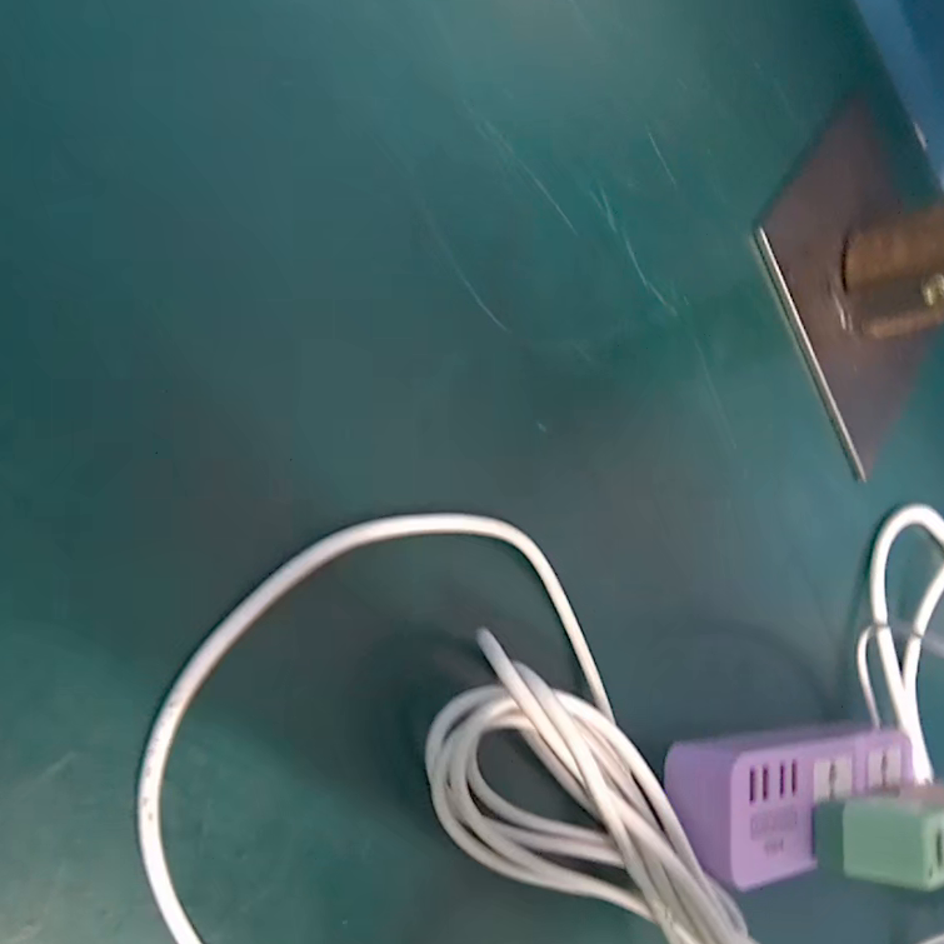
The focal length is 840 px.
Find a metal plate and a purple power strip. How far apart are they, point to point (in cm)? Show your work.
Metal plate: at (840, 194), depth ≈ 42.8 cm
Purple power strip: at (748, 783), depth ≈ 32.0 cm
Offset in the image plane ≈ 26.8 cm
Depth offset = 42.8 - 32.0 = 10.8 cm
Straight-line distance = √(offset in the image plane² + depth offset²) = √(26.8² + 10.8²) = 28.9 cm
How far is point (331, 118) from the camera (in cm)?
24.7
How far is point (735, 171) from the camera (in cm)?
37.4
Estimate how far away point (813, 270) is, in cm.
40.9
